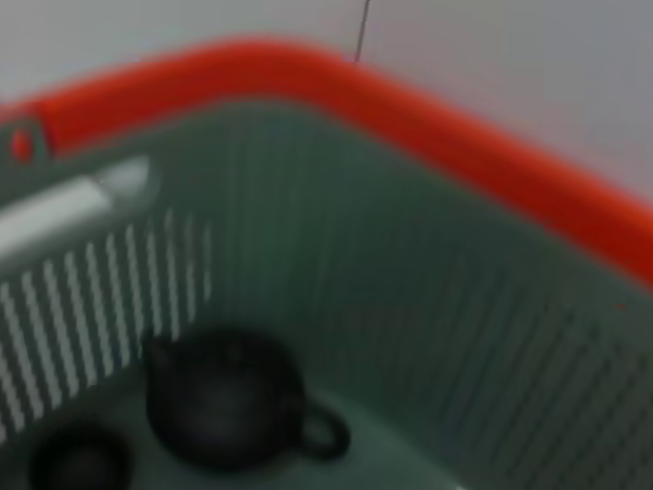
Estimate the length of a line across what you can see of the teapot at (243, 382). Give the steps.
True span ~ 6.9 cm
Opposite edges: (237, 329), (253, 467)
Span in pixels = sqrt((253 - 237)**2 + (467 - 329)**2) = 139 px
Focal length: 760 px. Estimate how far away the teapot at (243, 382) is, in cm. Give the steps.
Distance from the camera = focal length * true span / span in pixels = 760 * 6.9 / 139 = 37.7 cm
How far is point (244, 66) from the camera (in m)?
0.321
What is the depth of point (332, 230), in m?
0.353
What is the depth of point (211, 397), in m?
0.368
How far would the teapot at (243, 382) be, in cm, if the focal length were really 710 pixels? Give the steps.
Distance from the camera = focal length * true span / span in pixels = 710 * 6.9 / 139 = 35.2 cm
